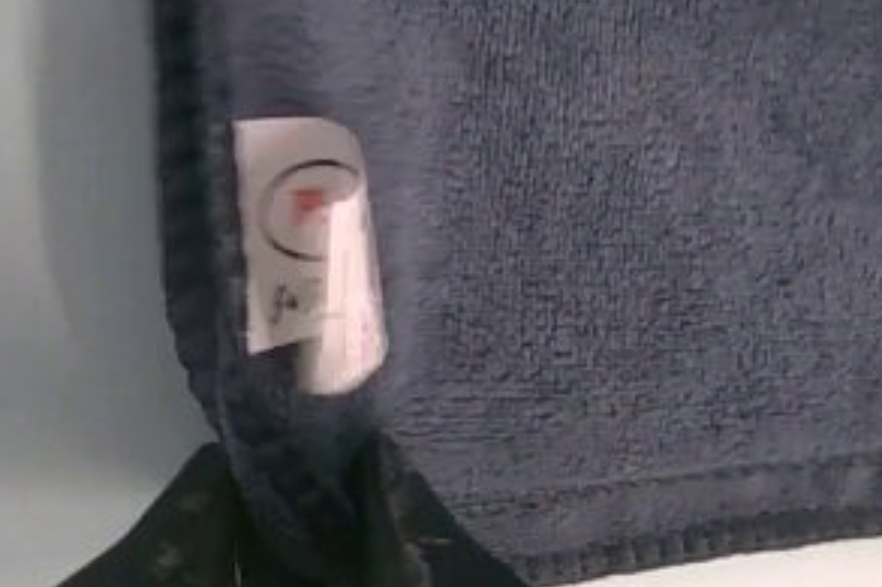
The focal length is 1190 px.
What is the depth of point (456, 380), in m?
0.163
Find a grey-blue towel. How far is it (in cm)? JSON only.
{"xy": [720, 52], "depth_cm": 16.7}
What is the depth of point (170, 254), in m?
0.141
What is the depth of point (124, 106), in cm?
13.9
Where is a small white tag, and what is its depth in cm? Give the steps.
Pixel: (305, 239)
Endpoints: (302, 119), (320, 395)
Apparent size = sqrt((320 - 302)^2 + (395 - 119)^2) = 277 px
Actual size ≈ 3.3 cm
Distance from the camera = focal length * actual size / apparent size = 1190 * 3.3 / 277 = 14.2 cm
